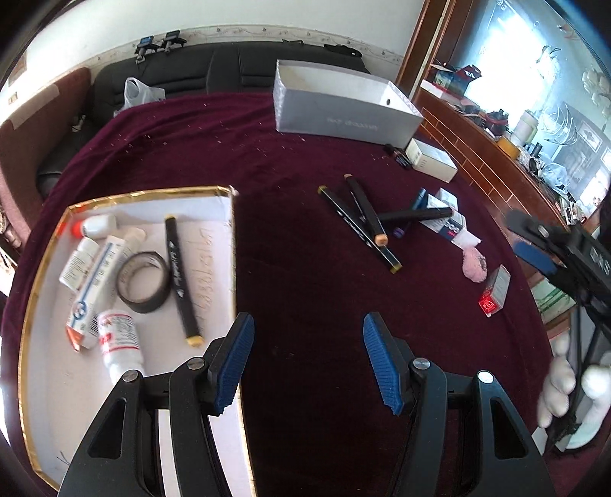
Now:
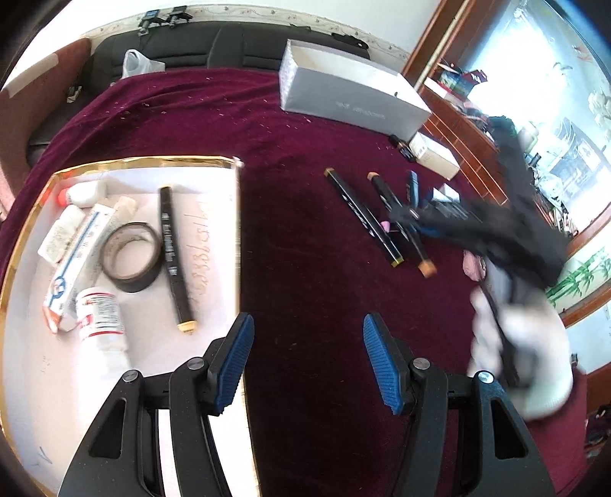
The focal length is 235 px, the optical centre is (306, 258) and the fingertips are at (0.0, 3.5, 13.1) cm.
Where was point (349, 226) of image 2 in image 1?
[345, 240]
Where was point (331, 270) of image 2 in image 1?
[328, 284]
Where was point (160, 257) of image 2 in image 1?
[169, 281]
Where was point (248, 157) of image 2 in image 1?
[245, 182]
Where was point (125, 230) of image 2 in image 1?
[137, 258]
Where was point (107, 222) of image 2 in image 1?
[120, 252]
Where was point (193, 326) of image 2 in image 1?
[199, 340]
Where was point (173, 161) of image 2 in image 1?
[176, 193]
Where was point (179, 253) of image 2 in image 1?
[185, 277]
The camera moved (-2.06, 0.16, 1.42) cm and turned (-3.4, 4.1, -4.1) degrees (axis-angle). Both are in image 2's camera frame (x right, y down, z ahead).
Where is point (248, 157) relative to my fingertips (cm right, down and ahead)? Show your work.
In image 1: (245, 182)
Lens distortion: too large to triangulate
Depth by eye ≈ 26.6 cm
Right of the camera ≈ -7.3 cm
Down from the camera ≈ -12.5 cm
Offset = (right, down, depth) - fingertips = (-7.3, -12.5, 26.6) - (0.0, 3.5, 13.1) = (-7.3, -16.0, 13.5) cm
Between the fingers? no
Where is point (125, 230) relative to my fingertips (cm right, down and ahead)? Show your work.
In image 1: (137, 258)
Lens distortion: too large to triangulate
Depth by eye ≈ 15.5 cm
Right of the camera ≈ -15.5 cm
Down from the camera ≈ -2.4 cm
Offset = (right, down, depth) - fingertips = (-15.5, -2.4, 15.5) - (0.0, 3.5, 13.1) = (-15.5, -5.9, 2.4) cm
Between the fingers? no
